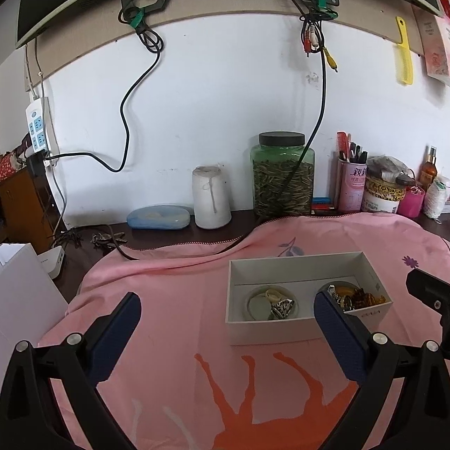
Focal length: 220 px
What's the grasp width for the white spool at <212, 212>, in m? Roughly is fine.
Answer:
roughly 0.07 m
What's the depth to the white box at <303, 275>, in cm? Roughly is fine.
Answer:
roughly 27 cm
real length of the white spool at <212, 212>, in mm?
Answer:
roughly 120 mm
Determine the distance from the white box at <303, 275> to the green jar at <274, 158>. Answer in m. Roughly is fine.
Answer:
roughly 0.20 m
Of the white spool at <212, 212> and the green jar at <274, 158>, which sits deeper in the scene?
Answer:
the white spool
